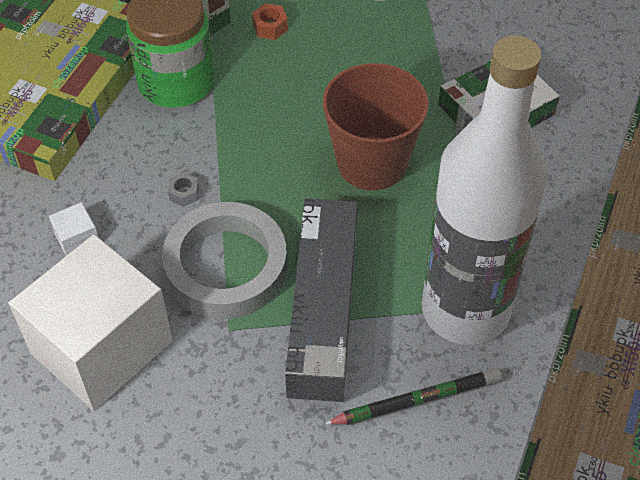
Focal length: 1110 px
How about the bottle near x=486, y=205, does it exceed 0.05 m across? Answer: Yes.
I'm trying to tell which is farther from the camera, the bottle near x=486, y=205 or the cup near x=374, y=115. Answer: The cup.
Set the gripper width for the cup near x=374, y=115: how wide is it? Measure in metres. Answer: Approximately 0.084 m.
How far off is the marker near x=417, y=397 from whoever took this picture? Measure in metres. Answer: Approximately 0.878 m.
